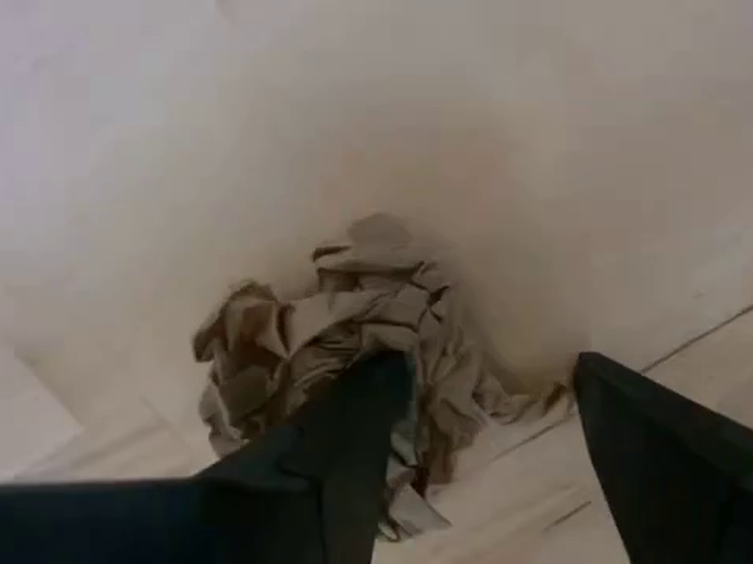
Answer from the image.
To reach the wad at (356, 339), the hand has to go left.
